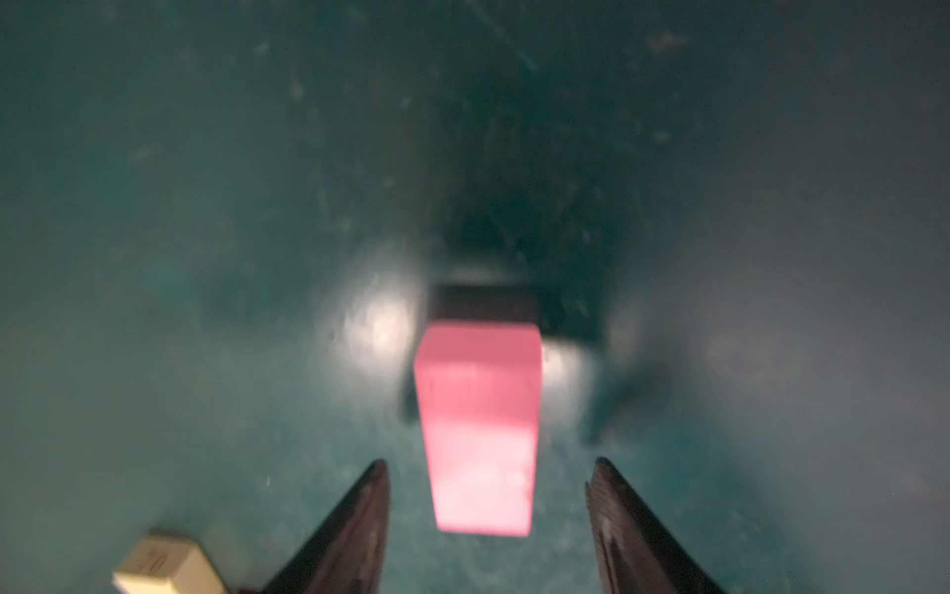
[INFO] Wrist-cam up/down from the gripper's centerline toward the plain tan block at (166,566): down
[INFO] the plain tan block at (166,566) left/right from fingers: 5.4 inches left
[INFO] the plain tan block at (166,566) distance along gripper axis: 0.6 inches
[INFO] Up/down to aim the jaws at the pink block at (476,360) (camera frame): up
